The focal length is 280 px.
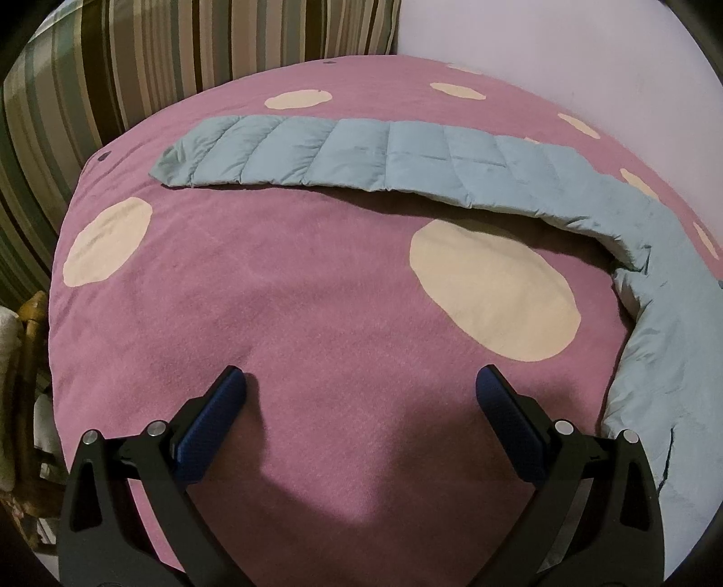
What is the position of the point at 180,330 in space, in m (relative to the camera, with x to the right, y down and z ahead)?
(-0.088, 0.017, 0.116)

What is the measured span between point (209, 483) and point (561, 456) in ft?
0.392

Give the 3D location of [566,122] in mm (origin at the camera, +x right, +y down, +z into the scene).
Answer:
(429, -359, 380)

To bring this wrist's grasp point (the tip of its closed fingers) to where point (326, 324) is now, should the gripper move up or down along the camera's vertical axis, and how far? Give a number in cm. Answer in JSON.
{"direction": "up", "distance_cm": 2.2}

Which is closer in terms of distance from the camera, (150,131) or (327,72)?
(150,131)

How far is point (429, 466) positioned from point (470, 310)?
0.237 feet

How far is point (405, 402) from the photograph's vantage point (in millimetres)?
102

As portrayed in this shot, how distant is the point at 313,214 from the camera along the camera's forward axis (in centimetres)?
16.3

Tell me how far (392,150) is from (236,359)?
190mm

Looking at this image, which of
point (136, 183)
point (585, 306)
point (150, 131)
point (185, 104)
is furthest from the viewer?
point (185, 104)

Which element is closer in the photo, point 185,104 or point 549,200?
point 549,200

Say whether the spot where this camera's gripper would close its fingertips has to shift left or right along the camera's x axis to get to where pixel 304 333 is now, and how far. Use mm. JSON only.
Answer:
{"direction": "left", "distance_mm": 24}

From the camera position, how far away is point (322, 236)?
0.500ft

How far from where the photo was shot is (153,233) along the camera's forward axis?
15.7 centimetres

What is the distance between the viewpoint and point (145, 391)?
9.7 cm

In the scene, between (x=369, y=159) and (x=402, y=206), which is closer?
(x=402, y=206)

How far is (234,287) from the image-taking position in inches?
5.18

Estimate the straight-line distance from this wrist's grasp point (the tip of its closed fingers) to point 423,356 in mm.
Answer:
33

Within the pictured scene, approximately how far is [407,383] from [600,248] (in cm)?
19.2

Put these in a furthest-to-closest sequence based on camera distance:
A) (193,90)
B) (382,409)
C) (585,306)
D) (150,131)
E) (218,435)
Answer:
(193,90) → (150,131) → (585,306) → (382,409) → (218,435)

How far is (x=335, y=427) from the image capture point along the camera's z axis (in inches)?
3.80

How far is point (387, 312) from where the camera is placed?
0.125 metres

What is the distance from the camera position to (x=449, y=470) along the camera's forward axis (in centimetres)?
8.6

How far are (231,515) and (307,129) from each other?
276 mm

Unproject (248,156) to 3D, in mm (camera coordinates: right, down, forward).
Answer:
(-90, -113, 195)

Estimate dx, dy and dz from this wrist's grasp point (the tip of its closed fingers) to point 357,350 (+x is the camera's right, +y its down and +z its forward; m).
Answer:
(-0.001, -0.012, -0.016)
